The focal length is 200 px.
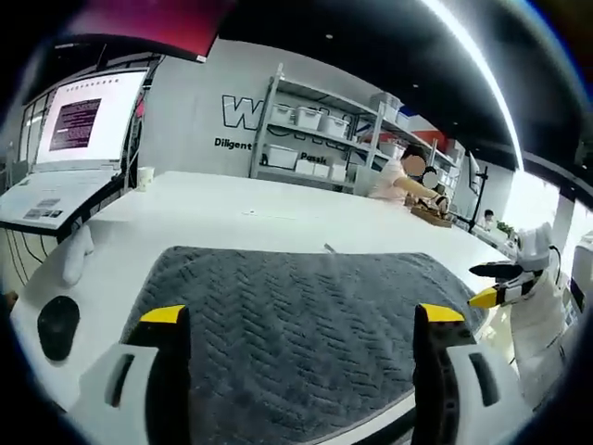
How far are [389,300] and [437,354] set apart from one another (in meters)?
0.290

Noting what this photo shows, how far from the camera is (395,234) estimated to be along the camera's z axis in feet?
2.318

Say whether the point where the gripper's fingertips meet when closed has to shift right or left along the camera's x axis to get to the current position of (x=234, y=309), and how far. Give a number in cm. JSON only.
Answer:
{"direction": "left", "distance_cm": 8.2}

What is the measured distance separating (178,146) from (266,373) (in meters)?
2.838

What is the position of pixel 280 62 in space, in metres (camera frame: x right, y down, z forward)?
(-0.302, -2.370, 2.191)

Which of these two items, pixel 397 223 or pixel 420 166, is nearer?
pixel 397 223

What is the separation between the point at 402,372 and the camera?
16.5 centimetres

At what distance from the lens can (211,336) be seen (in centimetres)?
17.6

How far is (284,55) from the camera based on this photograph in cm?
215.4

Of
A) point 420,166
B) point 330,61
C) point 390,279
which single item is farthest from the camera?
point 330,61

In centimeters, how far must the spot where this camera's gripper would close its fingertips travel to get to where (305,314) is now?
14.6

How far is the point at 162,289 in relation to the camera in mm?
210

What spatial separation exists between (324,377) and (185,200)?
604mm

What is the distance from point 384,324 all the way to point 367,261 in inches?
7.90

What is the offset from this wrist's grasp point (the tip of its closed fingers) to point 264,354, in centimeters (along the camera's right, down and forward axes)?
(-3.6, 9.2, 5.1)

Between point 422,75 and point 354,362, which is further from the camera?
point 422,75

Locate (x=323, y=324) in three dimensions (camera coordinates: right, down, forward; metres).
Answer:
(0.031, 0.137, 0.238)

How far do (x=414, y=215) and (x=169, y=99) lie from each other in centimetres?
308.6

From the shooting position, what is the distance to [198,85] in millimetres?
1921

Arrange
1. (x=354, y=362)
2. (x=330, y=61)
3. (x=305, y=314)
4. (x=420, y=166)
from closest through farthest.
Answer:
(x=354, y=362) < (x=305, y=314) < (x=420, y=166) < (x=330, y=61)

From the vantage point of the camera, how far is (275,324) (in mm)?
220

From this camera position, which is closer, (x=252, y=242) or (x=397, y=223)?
(x=252, y=242)

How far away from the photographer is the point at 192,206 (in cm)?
52.3

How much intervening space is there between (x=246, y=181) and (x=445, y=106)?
3.921 m

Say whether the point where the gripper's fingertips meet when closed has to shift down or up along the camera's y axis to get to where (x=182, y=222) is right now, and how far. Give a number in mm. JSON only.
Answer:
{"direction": "up", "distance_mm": 49}

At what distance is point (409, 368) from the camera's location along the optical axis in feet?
0.559

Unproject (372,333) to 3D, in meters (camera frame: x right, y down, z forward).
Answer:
(0.102, 0.156, 0.231)
